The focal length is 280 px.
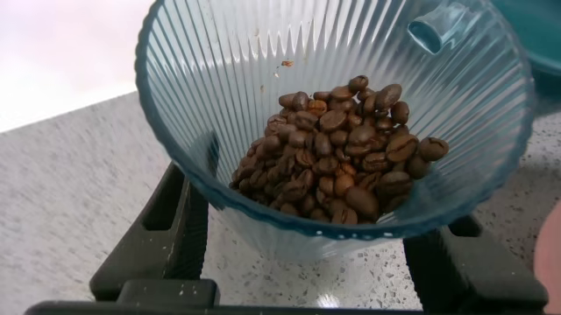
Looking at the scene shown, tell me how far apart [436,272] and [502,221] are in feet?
0.524

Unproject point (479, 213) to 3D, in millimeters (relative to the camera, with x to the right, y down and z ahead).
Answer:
(146, 41, 200)

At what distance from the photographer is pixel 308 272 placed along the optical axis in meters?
0.193

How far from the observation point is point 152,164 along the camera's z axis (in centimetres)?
25.5

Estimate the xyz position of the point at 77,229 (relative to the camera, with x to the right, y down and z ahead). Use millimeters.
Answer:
(-161, 60, 228)

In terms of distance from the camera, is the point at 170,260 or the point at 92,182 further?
the point at 92,182

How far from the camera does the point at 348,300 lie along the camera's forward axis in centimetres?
18.1

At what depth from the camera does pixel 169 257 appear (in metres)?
0.071

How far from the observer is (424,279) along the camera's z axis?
90mm

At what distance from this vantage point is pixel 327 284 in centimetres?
18.7

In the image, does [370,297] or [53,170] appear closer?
[370,297]

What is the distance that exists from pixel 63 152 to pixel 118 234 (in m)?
0.116

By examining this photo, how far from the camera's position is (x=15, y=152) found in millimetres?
279

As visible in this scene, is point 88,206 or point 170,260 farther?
point 88,206

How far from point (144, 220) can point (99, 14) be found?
24.1cm

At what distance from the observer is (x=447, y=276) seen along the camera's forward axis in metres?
0.076

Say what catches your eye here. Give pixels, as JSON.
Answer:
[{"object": "cup", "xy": [333, 114]}]

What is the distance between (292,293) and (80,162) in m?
0.227
